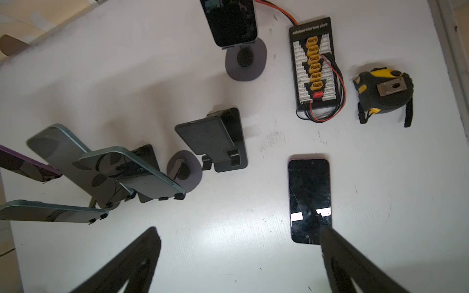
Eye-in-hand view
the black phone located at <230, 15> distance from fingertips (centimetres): 25
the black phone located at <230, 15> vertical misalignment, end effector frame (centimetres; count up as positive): 13
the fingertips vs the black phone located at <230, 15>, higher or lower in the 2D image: lower
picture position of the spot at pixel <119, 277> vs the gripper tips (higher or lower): lower
